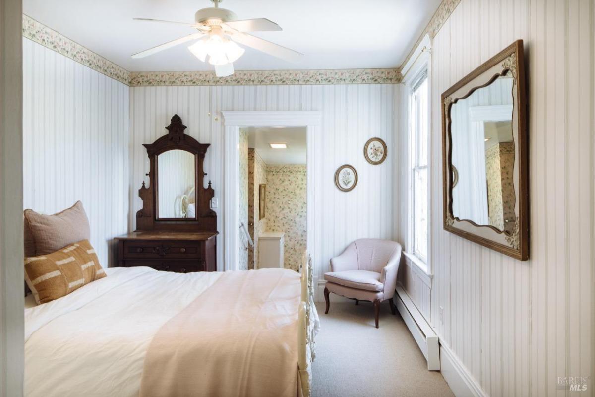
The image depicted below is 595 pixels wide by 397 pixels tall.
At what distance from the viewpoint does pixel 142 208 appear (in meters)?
4.27

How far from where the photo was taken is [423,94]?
3490 mm

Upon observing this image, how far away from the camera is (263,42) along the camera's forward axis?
2.36 meters

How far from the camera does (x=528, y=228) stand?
1.55 metres

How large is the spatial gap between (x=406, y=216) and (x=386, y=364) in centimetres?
161

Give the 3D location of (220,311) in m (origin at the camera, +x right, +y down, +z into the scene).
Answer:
(-0.43, 0.64, 2.09)

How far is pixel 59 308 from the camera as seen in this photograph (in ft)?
6.77

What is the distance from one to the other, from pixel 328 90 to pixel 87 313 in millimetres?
3257

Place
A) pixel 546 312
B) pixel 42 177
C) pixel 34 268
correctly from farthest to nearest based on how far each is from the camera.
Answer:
1. pixel 42 177
2. pixel 34 268
3. pixel 546 312

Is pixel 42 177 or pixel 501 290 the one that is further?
pixel 42 177

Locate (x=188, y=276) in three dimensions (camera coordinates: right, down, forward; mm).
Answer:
(-864, 617, 2922)

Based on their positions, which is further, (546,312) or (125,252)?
(125,252)

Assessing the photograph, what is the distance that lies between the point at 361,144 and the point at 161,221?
2.45 metres

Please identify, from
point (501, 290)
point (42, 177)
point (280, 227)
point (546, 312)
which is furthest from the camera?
point (280, 227)

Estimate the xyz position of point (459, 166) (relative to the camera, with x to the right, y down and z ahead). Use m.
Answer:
(0.99, -0.20, 2.27)

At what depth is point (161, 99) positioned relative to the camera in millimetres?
4293

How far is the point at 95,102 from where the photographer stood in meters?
3.69

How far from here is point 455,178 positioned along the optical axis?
91.7 inches

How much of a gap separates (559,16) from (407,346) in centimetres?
262

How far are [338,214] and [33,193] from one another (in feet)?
9.47

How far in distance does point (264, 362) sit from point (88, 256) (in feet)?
5.38

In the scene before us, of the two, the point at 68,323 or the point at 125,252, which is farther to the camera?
the point at 125,252

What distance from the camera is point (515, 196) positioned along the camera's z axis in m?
1.61
